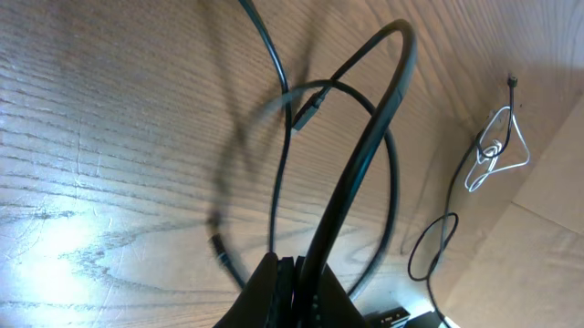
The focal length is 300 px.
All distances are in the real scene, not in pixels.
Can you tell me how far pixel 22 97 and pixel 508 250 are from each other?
106.2cm

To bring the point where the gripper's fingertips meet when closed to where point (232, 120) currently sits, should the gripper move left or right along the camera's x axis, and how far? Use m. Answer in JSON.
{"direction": "left", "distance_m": 0.042}

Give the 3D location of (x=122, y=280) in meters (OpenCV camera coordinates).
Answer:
(-0.122, 0.082, 0.208)

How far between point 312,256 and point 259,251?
0.719 ft

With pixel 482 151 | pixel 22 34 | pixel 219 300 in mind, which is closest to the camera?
pixel 22 34

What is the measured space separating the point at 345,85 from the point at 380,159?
0.122 meters

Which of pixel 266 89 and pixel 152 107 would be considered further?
pixel 266 89

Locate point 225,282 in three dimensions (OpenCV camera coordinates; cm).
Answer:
(-6.4, 11.0, 27.4)

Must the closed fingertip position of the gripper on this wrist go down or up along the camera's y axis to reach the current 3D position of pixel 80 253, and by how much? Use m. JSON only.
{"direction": "down", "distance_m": 0.022}

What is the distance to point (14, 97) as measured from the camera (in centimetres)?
13.2

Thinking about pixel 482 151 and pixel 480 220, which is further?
pixel 480 220

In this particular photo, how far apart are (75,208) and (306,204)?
7.30 inches

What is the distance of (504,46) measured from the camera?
39.7cm

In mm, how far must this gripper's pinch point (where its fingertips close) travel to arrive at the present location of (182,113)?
127

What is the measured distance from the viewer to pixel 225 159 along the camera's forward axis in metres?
0.214

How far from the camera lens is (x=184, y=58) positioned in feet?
0.548

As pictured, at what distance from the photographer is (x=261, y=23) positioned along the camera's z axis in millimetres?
184

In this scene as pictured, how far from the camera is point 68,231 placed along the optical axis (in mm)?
172

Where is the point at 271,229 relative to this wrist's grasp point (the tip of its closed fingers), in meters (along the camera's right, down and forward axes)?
(-0.021, 0.027, 0.184)

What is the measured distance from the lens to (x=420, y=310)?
0.801 m

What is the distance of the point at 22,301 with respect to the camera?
0.174 m

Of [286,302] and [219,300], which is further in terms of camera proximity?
[219,300]

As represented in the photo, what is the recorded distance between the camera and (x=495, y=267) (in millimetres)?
857

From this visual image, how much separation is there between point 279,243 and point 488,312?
0.880 m

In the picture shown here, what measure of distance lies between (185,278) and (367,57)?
23.9 cm

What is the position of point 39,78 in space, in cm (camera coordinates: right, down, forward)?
(-11.7, -3.9, 13.4)

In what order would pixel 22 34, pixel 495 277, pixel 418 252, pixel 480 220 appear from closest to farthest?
pixel 22 34 → pixel 418 252 → pixel 480 220 → pixel 495 277
